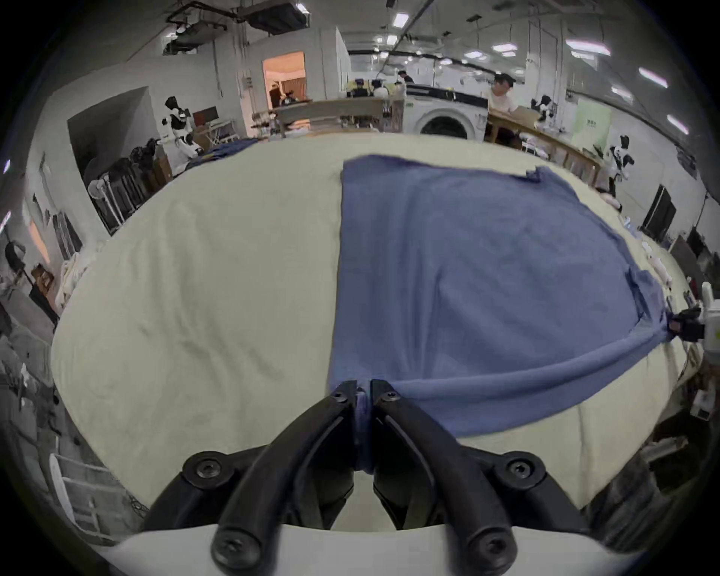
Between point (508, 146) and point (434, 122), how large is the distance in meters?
1.25

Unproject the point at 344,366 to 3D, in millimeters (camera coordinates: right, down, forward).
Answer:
(-11, 53, 141)

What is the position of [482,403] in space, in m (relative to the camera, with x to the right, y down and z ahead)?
(0.095, 0.089, 0.134)

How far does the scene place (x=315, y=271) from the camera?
19.2 cm

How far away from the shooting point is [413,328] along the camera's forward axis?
15.6 cm

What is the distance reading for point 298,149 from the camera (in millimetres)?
546

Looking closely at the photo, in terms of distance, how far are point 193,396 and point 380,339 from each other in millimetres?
152

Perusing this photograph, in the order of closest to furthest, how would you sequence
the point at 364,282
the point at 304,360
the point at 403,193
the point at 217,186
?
the point at 304,360
the point at 364,282
the point at 403,193
the point at 217,186

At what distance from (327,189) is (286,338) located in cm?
25.0

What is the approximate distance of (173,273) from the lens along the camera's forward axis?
0.20 meters

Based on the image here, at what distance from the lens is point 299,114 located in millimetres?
1085

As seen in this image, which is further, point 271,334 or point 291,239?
point 291,239

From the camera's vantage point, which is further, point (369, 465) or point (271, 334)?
point (271, 334)

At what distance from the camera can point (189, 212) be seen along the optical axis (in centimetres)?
30.2

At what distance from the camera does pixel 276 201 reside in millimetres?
292

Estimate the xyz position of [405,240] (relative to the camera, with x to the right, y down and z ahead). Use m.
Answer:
(0.047, -0.050, 0.215)

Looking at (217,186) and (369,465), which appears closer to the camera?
(369,465)

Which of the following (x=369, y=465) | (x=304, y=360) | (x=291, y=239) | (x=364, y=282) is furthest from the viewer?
(x=291, y=239)

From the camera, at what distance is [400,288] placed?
0.18 meters

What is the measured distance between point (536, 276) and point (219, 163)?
0.89 metres

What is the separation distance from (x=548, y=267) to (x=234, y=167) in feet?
2.37

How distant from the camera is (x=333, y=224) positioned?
24.2 cm

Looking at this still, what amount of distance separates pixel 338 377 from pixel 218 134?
5.07m
